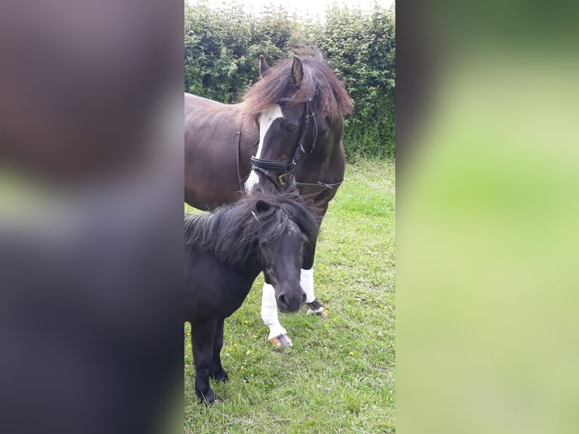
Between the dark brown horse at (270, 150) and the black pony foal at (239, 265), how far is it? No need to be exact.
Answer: 0.6 m.
